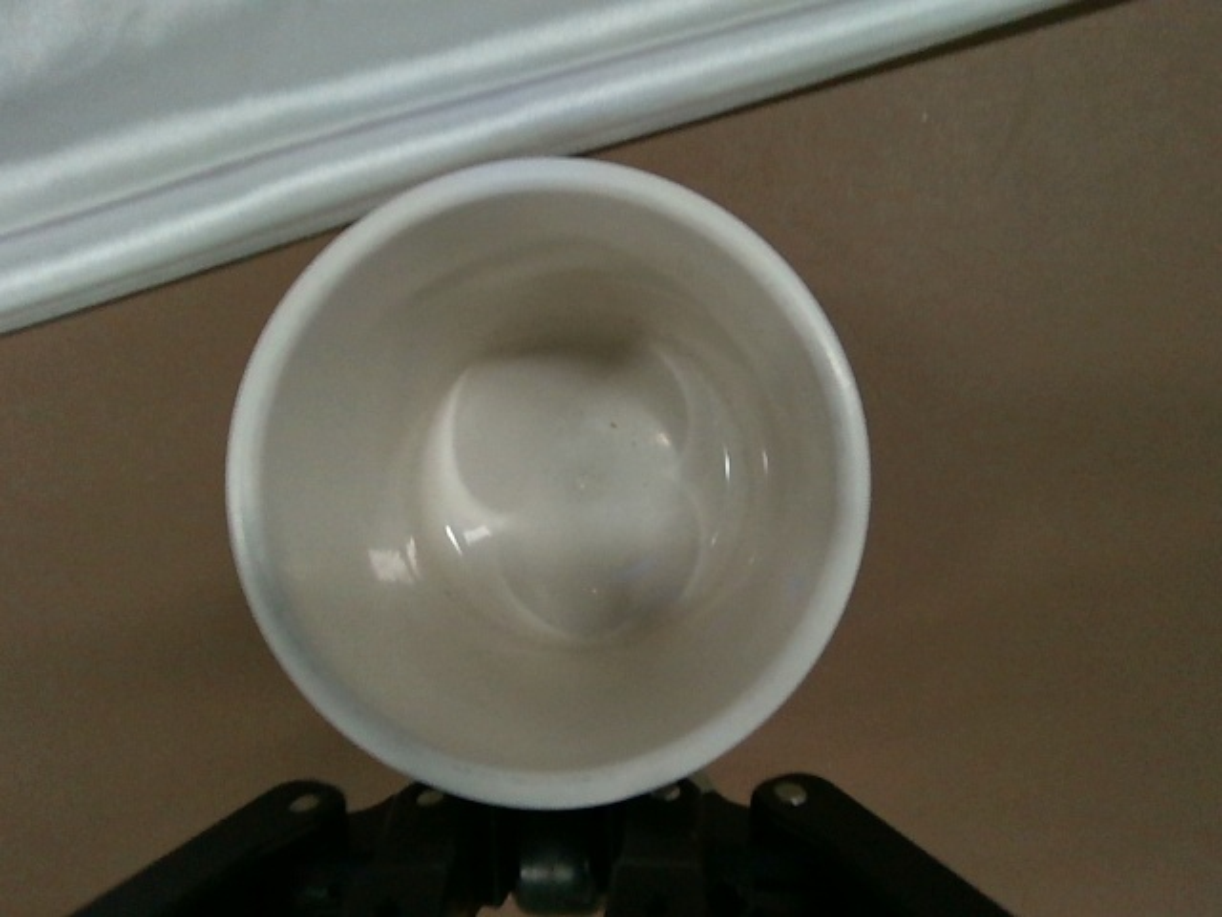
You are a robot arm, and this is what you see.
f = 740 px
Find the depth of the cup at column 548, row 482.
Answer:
Around 18.7 centimeters
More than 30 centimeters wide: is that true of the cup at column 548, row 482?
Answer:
Nope
